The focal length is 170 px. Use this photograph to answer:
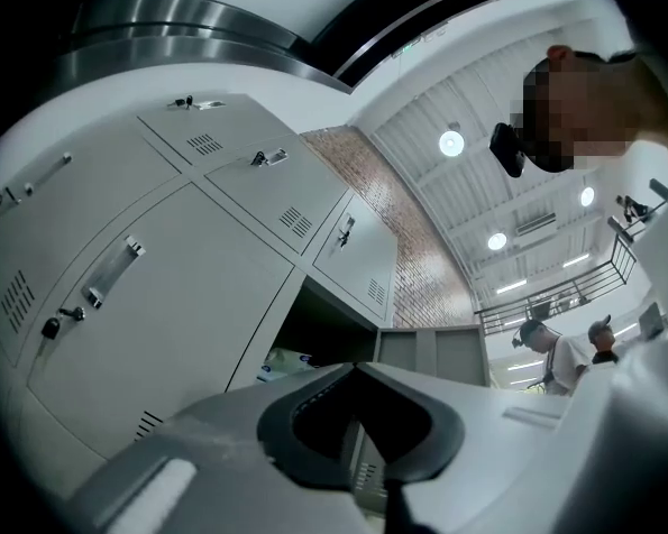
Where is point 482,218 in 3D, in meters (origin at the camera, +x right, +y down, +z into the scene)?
(3.570, -1.237, 3.208)

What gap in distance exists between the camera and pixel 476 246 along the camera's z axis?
3.687m

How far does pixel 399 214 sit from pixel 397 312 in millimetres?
1396

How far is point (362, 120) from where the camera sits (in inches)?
105.27

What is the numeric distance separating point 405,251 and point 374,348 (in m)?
1.538

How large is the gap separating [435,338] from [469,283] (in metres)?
5.331

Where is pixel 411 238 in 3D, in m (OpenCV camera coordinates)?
(0.979, -0.372, 2.015)

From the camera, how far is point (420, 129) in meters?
2.735

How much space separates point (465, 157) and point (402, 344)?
418.0 cm

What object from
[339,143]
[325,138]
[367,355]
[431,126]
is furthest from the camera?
[431,126]

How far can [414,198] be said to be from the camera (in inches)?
127.07

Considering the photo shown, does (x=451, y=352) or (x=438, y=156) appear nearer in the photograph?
(x=451, y=352)

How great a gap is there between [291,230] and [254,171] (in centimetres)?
17.7

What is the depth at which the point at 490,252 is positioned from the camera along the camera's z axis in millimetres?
3630

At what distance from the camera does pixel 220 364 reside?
0.611ft

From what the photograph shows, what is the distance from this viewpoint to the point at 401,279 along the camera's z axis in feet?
4.680

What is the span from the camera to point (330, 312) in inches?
15.78

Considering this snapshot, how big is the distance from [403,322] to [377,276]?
0.896 meters

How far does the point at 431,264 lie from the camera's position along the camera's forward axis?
2204 mm

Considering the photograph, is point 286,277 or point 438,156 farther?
point 438,156

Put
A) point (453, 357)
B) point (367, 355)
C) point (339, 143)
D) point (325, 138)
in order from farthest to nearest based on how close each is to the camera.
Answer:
point (339, 143), point (325, 138), point (367, 355), point (453, 357)

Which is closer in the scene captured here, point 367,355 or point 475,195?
point 367,355

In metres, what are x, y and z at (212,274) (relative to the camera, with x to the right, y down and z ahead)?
(-0.183, 0.010, 0.228)
